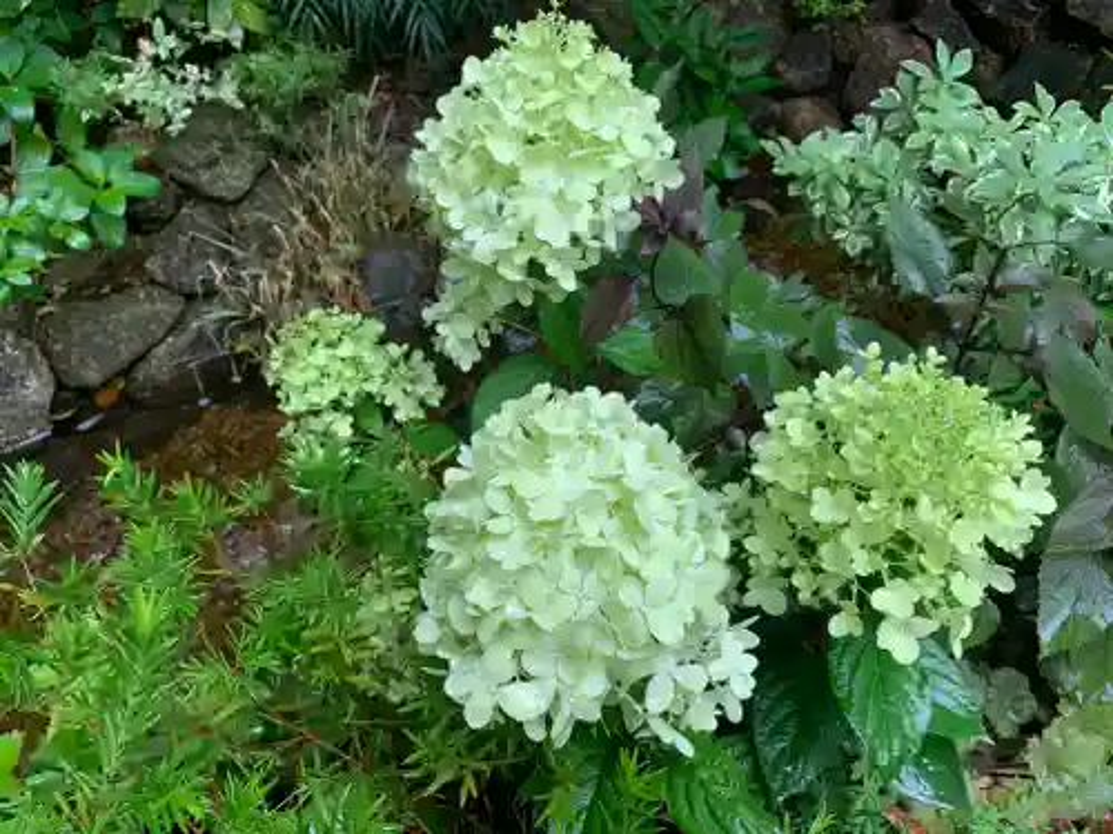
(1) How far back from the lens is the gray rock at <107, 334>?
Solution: 6.9 ft
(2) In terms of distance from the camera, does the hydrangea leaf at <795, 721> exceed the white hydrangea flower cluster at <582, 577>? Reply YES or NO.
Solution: YES
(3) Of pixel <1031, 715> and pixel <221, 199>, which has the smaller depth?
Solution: Pixel <1031, 715>
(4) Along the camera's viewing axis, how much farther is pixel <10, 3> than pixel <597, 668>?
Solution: 4.1 ft
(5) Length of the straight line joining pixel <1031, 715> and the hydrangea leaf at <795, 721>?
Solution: 0.9 ft
